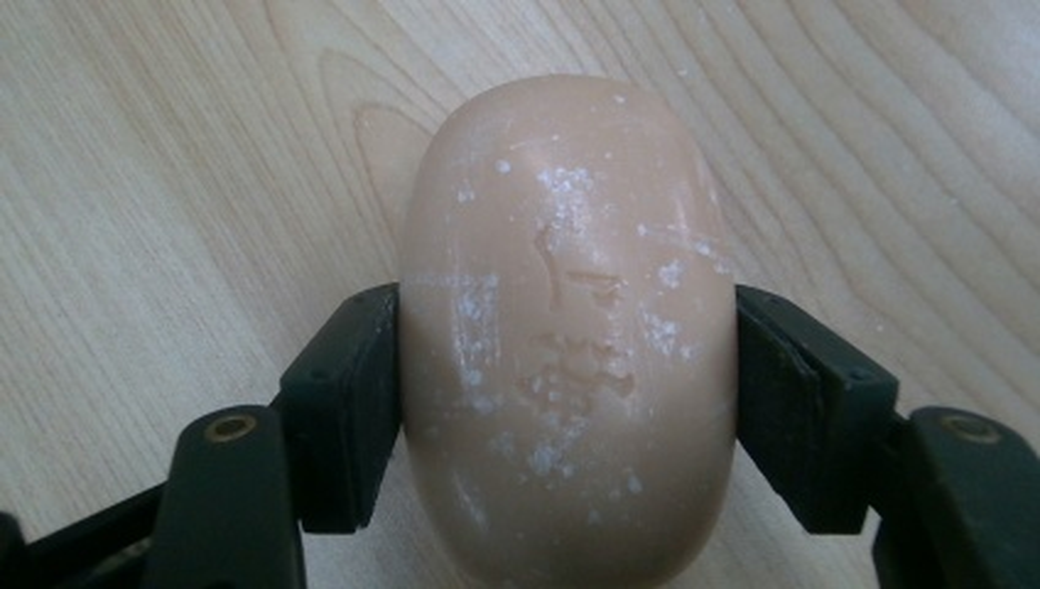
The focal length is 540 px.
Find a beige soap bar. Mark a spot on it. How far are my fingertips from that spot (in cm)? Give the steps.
Where the fingertips would meet: pixel (561, 325), depth ~ 11.2 cm
Beige soap bar: pixel (567, 315), depth ~ 7.0 cm
Ahead = object depth - fingertip depth = 7.0 - 11.2 = -4.2 cm
Right of the fingertips ~ -0.2 cm
Down from the fingertips ~ -0.4 cm
Total distance = sqrt(ahead**2 + right**2 + down**2) = sqrt((-4.2)**2 + (-0.2)**2 + (-0.4)**2) = 4.2 cm
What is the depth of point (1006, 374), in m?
0.110
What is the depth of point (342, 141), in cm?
11.8
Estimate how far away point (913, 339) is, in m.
0.111
